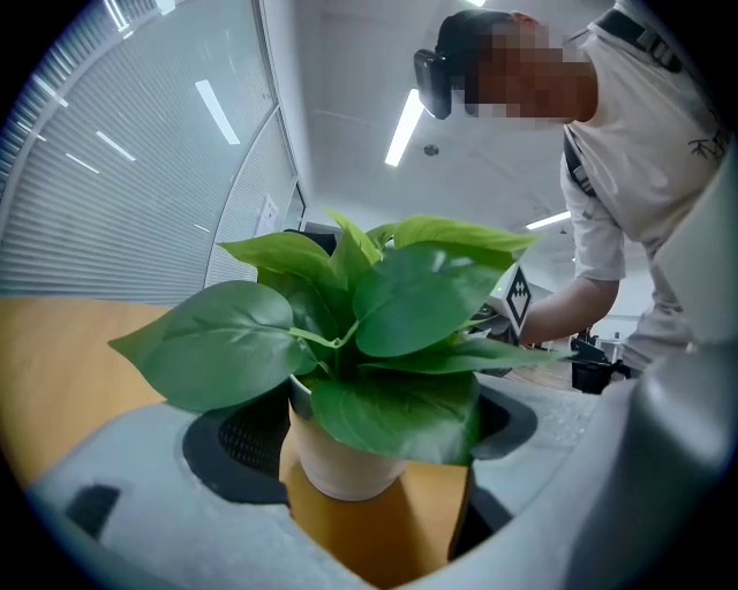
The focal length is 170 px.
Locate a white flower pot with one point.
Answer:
(345, 461)

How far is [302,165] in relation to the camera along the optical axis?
2109mm

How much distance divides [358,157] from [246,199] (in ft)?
7.389

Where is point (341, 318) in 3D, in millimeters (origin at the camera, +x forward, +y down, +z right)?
(122, 19, -20)

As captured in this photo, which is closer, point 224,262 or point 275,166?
point 224,262

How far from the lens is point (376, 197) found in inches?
131.45

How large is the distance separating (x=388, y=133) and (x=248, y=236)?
230.8 cm

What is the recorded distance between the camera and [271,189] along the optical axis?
4.951 feet

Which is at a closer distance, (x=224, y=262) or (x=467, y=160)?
(x=224, y=262)

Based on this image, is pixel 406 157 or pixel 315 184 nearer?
pixel 406 157

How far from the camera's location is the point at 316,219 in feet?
10.310

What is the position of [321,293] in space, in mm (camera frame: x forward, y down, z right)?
(123, 1, -36)

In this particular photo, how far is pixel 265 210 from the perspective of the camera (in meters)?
1.517

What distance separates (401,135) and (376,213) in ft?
5.662

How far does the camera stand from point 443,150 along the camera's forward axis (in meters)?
2.000

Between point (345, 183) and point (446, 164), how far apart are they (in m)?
1.979

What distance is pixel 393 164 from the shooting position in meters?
2.235

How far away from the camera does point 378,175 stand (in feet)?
9.568
